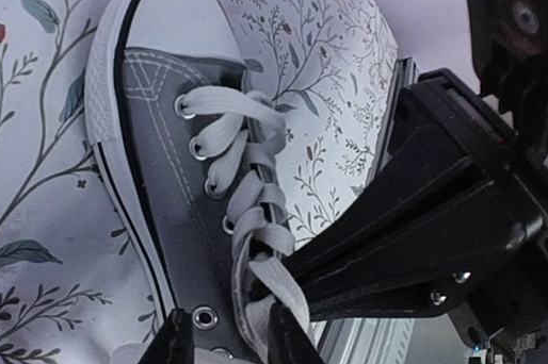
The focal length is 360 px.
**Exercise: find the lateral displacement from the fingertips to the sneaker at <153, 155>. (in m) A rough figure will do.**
0.03m left.

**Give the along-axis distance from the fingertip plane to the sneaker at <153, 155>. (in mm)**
50mm.

